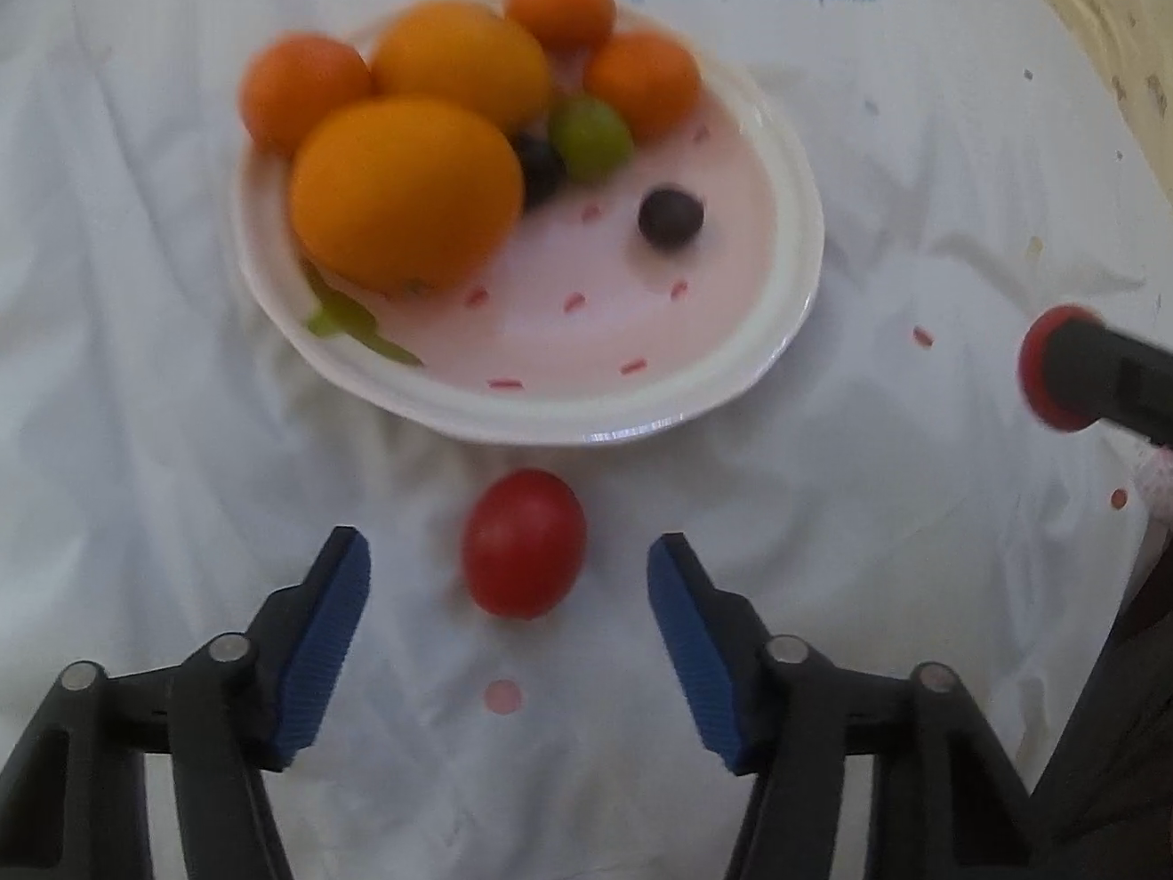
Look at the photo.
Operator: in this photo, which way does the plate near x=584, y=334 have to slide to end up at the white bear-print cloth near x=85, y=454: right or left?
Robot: Left
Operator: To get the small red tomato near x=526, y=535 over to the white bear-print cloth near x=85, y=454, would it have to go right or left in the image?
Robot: Left
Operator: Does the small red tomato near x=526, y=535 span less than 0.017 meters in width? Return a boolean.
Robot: False
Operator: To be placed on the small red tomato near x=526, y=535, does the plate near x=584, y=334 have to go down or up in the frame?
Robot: Down
